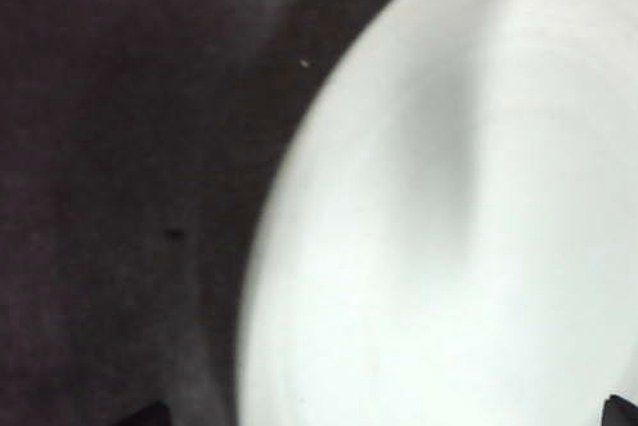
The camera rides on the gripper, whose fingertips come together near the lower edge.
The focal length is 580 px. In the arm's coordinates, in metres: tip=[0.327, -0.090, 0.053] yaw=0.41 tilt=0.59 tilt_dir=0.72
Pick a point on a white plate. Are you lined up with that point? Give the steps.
White plate: at (517, 228)
Spot straight below the gripper: (327, 371)
Error right in the image: about 0.069 m
Error up in the image: about 0.032 m
Image right, in the arm's axes = (cos(yaw), sin(yaw)) = (cos(0.41), sin(0.41)) = (0.917, 0.399)
Image up, in the arm's axes = (-sin(yaw), cos(yaw)) = (-0.399, 0.917)
Move = error right * image right + error up * image up = 0.069 * (0.917, 0.399) + 0.032 * (-0.399, 0.917) = (0.051, 0.057) m
New position = tip + move = (0.327, -0.090) + (0.051, 0.057) = (0.378, -0.033) m
Distance to move = sqrt(0.051^2 + 0.057^2) = 0.076 m
Lined up (within 0.02 m)? 0.076 >= 0.02, so no
